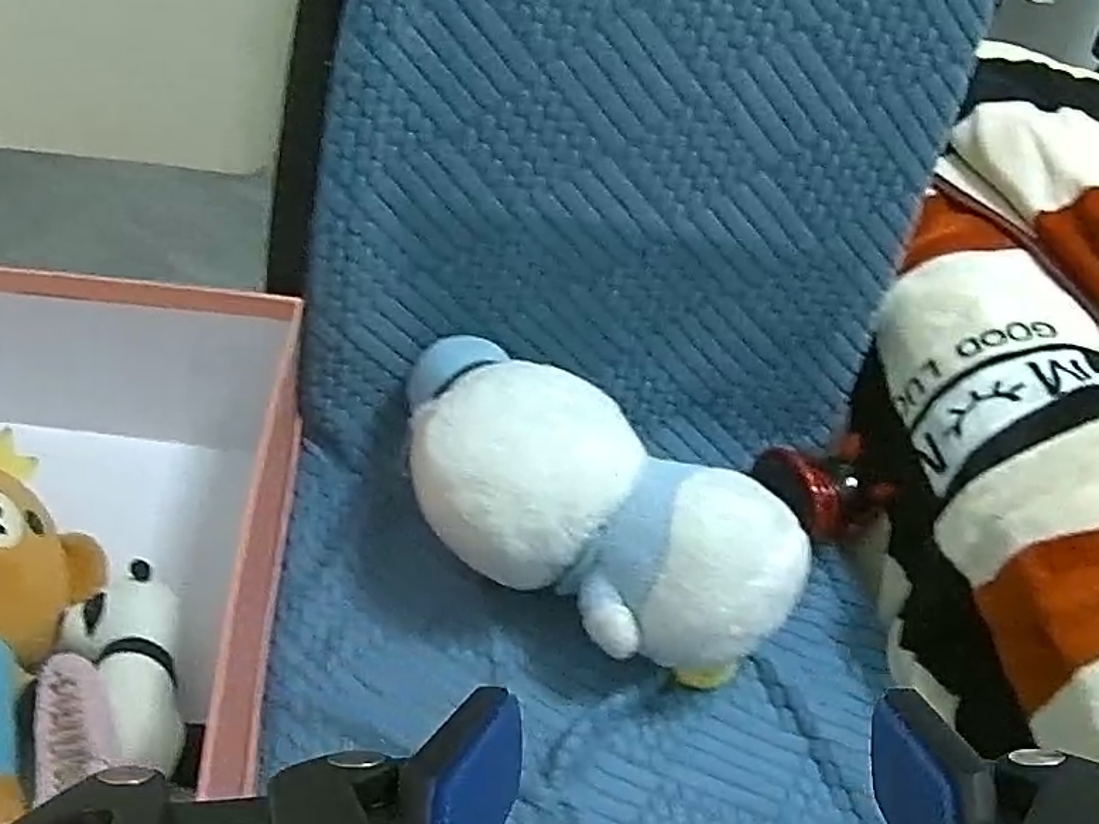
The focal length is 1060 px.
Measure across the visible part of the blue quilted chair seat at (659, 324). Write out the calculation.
Real size: about 37.2 cm
Edge pixels: (307, 287), (864, 346)
Size in pixels = sqrt((864 - 307)^2 + (346 - 287)^2) = 560 px
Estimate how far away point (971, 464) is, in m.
0.670
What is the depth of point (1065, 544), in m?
0.602
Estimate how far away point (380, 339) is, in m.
0.641
